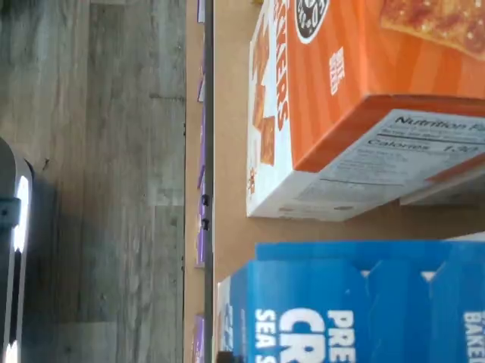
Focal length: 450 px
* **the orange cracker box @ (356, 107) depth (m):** 0.14
